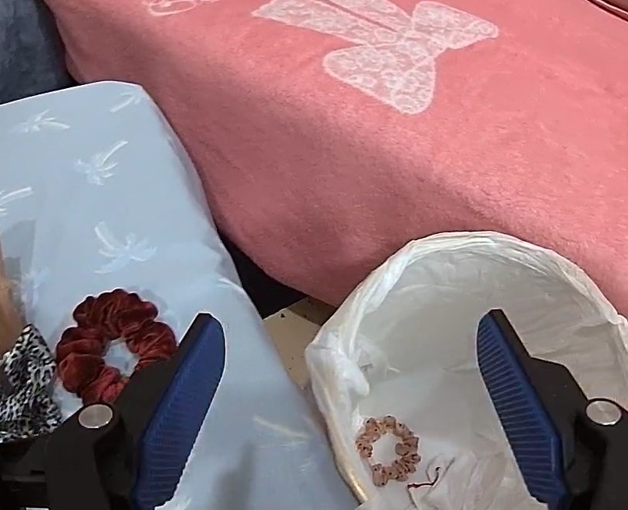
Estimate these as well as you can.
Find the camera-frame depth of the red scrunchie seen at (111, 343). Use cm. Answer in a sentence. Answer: In this image, the depth of the red scrunchie seen at (111, 343) is roughly 28 cm.
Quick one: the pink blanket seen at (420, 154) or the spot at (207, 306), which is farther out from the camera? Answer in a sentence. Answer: In terms of distance to the camera, between the spot at (207, 306) and the pink blanket seen at (420, 154) the larger belongs to the pink blanket seen at (420, 154).
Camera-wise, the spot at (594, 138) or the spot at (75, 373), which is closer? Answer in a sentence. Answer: Between the spot at (594, 138) and the spot at (75, 373), the one closer to the camera is the spot at (75, 373).
